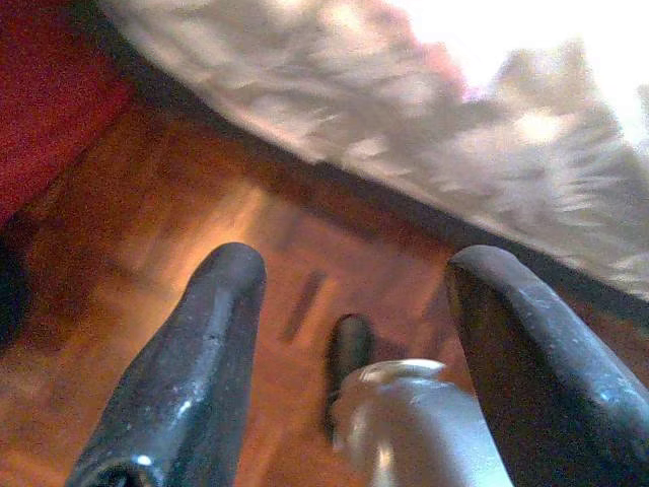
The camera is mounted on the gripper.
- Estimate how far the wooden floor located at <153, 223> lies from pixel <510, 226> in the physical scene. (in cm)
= 53.5
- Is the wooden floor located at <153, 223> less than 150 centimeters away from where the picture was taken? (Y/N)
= Y
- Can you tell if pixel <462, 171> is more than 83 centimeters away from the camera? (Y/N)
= N
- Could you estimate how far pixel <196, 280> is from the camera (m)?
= 0.079
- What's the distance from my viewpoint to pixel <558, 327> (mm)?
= 65
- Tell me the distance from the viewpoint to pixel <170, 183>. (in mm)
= 675
